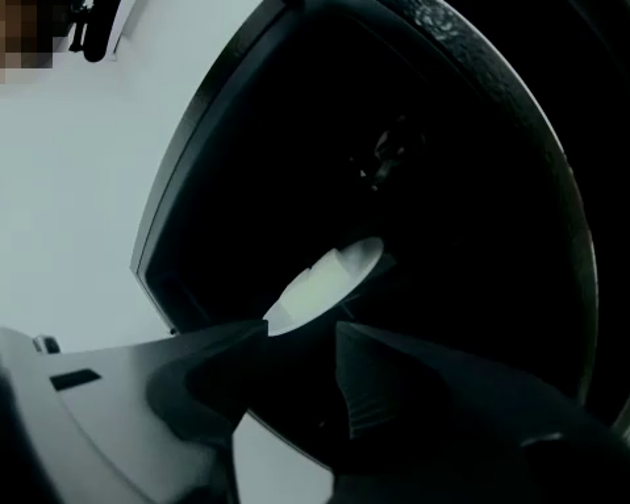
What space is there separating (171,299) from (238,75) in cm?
26.2

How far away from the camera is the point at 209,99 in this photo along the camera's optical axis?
80 millimetres

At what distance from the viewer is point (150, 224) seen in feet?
0.472

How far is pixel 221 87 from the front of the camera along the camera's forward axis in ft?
0.250

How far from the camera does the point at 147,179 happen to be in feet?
1.942

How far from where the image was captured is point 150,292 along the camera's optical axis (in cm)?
20.9

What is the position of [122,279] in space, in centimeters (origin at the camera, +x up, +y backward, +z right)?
(-9.3, -41.8, -52.9)

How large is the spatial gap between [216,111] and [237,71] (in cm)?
2.4

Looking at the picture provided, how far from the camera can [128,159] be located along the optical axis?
54.5 cm

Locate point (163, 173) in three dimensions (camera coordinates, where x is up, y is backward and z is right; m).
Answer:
(0.054, -0.113, -0.109)

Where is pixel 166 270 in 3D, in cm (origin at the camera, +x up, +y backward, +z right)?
(-2.9, -22.5, -19.5)

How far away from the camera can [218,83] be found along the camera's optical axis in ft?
0.247

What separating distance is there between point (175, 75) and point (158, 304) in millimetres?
992

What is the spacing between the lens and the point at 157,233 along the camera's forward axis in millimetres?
146

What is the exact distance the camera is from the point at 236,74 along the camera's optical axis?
0.072 metres
